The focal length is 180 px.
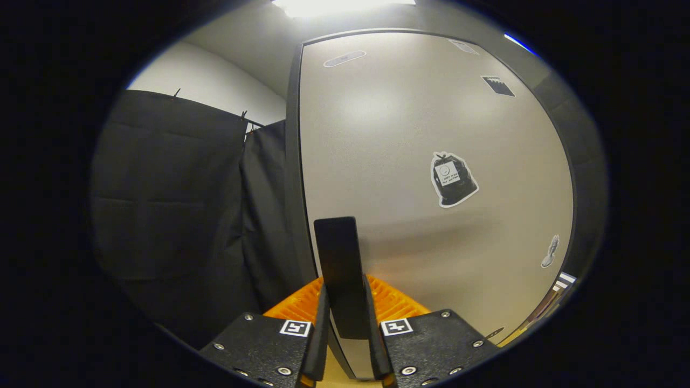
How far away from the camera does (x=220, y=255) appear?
727mm

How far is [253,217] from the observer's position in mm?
932

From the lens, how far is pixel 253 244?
0.89 meters
